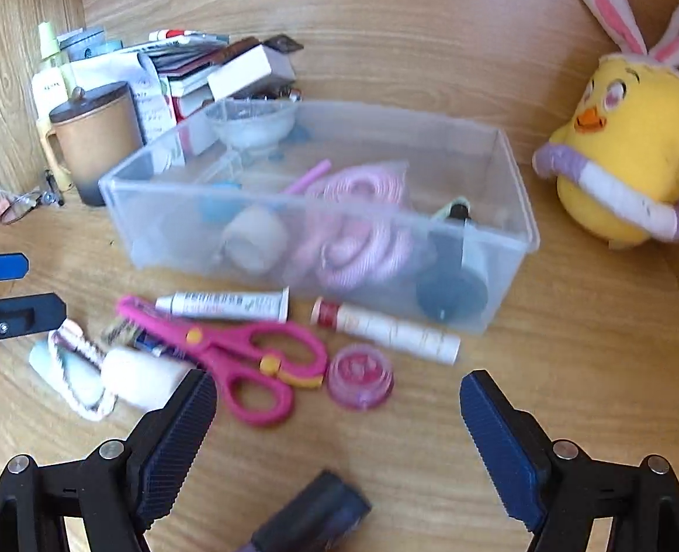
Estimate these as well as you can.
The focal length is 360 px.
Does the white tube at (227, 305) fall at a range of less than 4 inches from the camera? No.
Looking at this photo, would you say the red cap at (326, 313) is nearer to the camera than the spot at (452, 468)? No.
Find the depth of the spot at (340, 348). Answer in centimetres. 19.6 centimetres.
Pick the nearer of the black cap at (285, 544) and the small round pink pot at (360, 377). The black cap.
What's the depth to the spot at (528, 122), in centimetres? 33.6 centimetres.
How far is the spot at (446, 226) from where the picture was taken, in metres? 0.156 metres.
